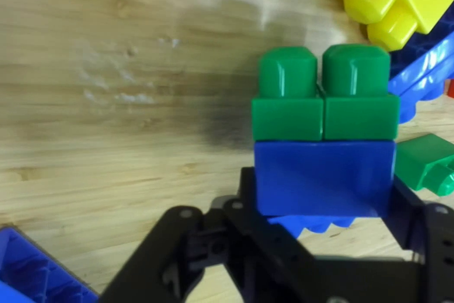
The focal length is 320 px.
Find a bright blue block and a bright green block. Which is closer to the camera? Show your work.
Bright blue block: at (424, 65), depth ≈ 20.3 cm
Bright green block: at (360, 116), depth ≈ 14.3 cm
Compare the depths: 14.3 < 20.3
Closer to the camera: bright green block
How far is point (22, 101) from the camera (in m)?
0.136
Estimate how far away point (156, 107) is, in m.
0.168
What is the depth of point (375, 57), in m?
0.138
